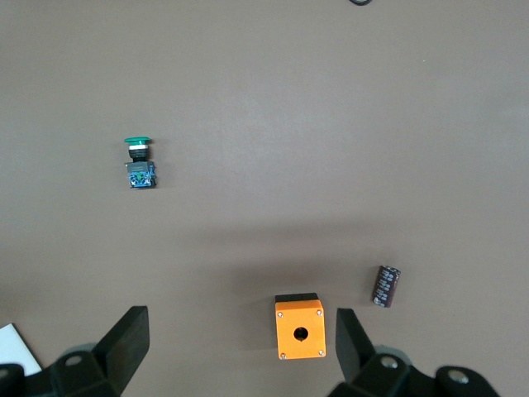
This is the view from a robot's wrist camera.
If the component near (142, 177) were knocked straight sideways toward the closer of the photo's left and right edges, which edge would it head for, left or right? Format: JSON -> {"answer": "left"}
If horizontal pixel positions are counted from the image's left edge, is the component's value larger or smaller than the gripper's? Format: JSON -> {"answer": "smaller"}
